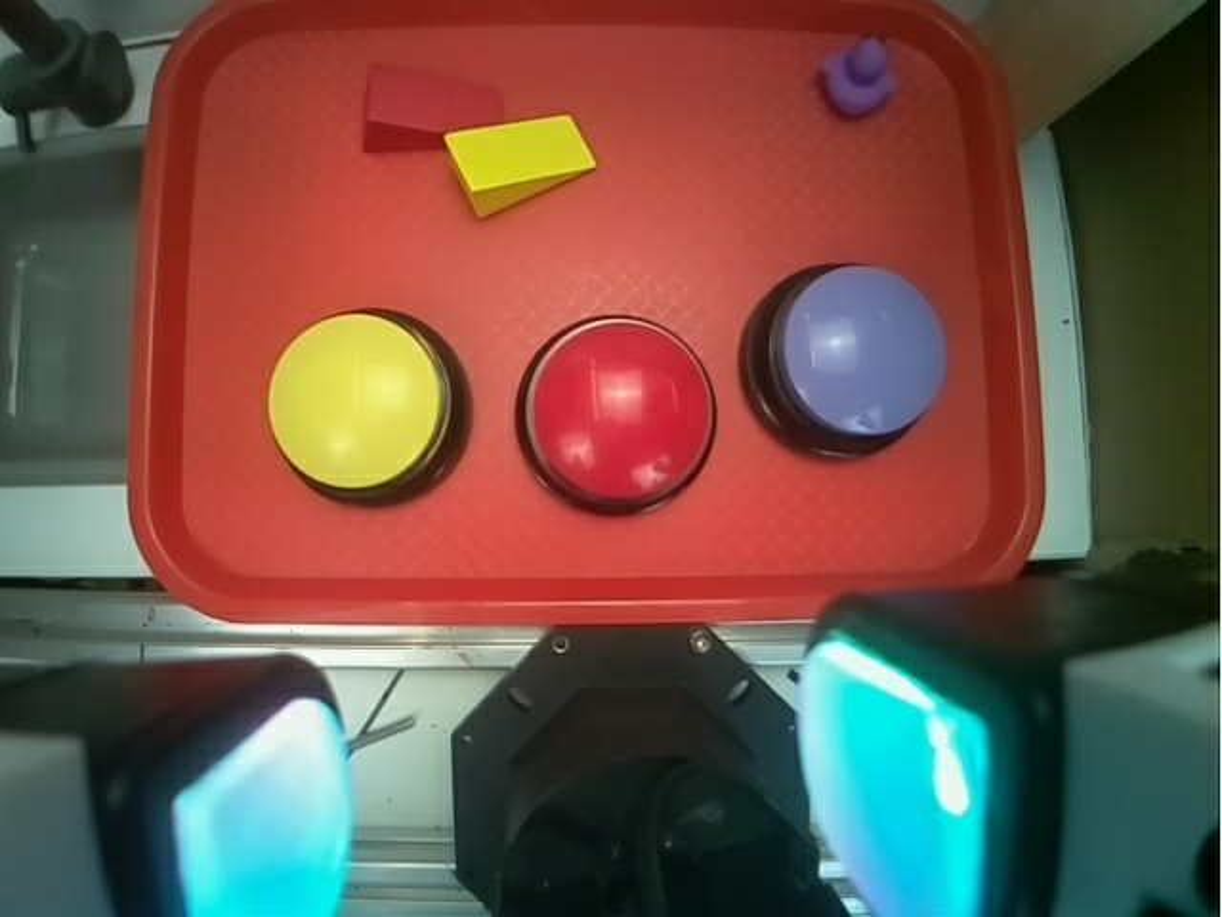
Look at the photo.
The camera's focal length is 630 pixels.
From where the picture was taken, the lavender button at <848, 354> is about 10.2 inches away.
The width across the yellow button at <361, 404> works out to 2.8 inches.
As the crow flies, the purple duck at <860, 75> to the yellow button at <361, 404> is 10.7 inches.
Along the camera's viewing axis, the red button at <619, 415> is 10.1 inches out.
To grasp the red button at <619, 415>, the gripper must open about 3.2 inches.
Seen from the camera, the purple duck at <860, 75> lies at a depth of 11.1 inches.
